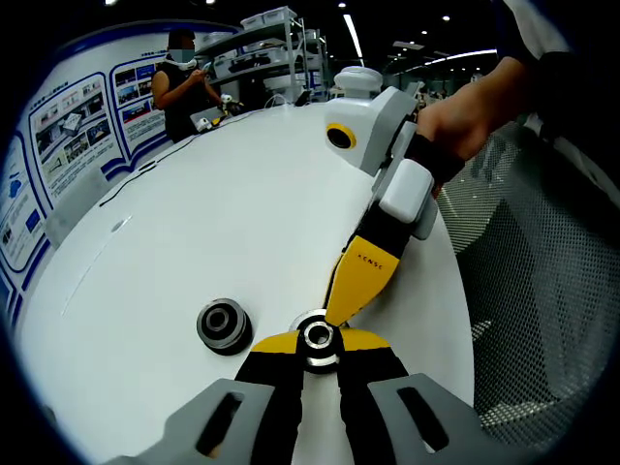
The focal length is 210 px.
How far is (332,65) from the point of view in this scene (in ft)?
13.36

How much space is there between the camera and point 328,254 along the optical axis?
0.20 meters

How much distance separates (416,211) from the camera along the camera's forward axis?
102mm

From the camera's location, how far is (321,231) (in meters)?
0.22

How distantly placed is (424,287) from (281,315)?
124 millimetres

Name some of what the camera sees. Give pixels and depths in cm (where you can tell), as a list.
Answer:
- dark mesh floor [542,292]
- person [179,78]
- wheel [319,337]: 12.9 cm

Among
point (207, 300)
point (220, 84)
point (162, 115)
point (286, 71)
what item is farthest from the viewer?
point (286, 71)

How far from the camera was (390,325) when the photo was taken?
5.45 inches

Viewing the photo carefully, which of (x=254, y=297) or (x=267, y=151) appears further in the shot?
(x=267, y=151)

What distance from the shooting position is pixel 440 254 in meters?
0.18

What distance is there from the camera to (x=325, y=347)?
0.12 m

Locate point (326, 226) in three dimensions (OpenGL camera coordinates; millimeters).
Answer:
(13, 14, -229)

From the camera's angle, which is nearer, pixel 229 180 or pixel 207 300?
pixel 207 300

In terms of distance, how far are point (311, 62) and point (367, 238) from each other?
3.22 m

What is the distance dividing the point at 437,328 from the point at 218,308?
169 mm

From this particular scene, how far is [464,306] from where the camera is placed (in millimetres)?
138

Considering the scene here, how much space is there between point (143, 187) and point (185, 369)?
1.935 ft

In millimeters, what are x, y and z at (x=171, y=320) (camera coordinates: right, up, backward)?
(-136, -77, -150)
